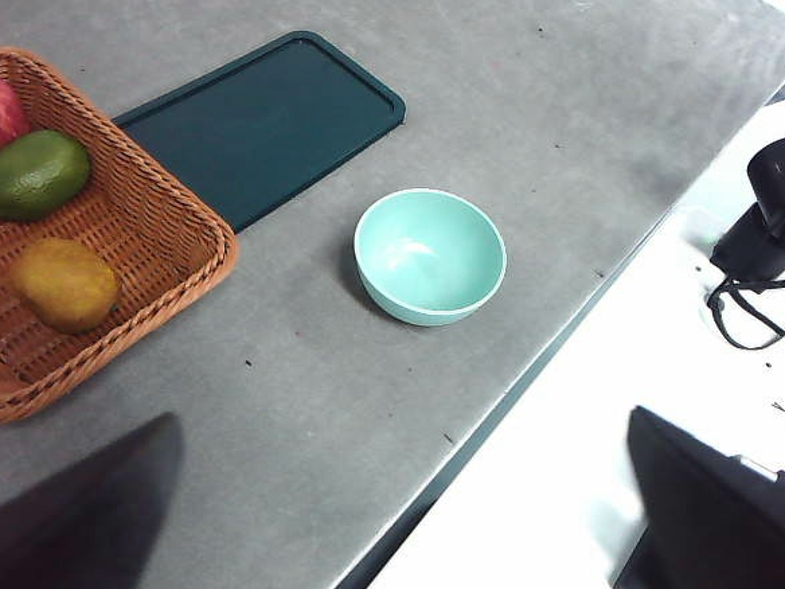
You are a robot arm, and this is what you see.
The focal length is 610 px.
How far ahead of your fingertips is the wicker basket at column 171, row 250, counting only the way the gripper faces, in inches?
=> about 13.4 inches
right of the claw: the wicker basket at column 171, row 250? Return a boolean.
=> false
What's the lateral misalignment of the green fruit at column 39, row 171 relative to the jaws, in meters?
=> left by 0.267 meters
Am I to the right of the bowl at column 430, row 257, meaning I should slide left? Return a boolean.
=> false
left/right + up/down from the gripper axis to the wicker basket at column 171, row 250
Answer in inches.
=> left by 7.1 inches / down by 2.8 inches
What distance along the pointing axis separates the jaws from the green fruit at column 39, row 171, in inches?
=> about 13.3 inches
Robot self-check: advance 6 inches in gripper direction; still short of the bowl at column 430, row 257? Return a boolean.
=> true
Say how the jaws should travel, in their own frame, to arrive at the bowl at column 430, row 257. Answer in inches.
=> right by 0.8 inches / down by 3.8 inches / forward by 15.5 inches
